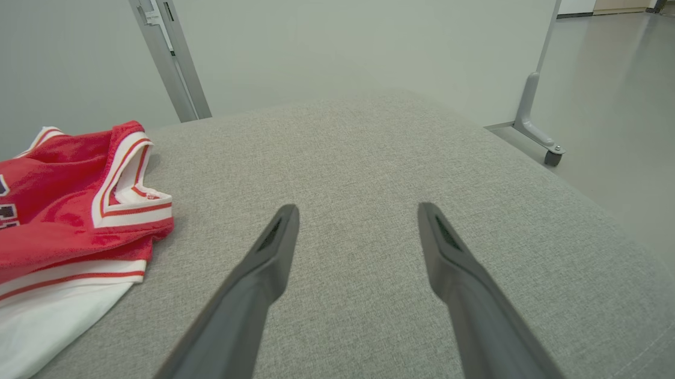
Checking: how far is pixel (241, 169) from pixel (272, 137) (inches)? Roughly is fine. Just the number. 3
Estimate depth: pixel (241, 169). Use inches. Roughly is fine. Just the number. 12
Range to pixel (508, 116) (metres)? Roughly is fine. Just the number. 1.02
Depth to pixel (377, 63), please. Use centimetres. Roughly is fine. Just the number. 78
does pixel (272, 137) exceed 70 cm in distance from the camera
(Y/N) N
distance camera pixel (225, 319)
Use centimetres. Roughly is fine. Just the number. 7
